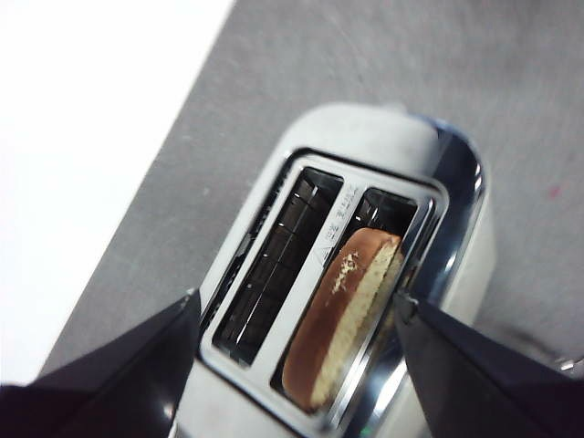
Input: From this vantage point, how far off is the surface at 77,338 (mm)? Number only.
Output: 597
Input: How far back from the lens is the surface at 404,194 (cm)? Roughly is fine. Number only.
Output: 26
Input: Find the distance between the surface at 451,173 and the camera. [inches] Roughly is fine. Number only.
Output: 10
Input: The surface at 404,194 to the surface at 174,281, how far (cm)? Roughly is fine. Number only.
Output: 39
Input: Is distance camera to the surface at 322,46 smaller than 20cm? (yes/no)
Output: no
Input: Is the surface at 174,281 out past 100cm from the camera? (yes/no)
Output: no
